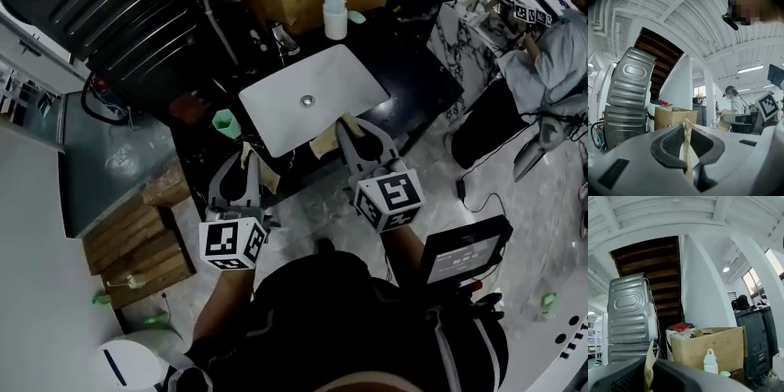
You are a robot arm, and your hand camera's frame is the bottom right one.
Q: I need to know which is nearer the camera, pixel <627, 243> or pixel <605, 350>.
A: pixel <627, 243>
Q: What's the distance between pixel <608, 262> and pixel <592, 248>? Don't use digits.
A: forty-four centimetres
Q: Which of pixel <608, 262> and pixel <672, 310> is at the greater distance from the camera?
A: pixel <672, 310>
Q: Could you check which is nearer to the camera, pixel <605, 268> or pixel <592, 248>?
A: pixel <592, 248>
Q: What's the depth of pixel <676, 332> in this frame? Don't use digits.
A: eighty-seven centimetres
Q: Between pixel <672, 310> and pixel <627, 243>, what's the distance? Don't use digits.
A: one hundred ninety-four centimetres
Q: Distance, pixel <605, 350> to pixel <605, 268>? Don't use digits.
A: two hundred thirty-nine centimetres
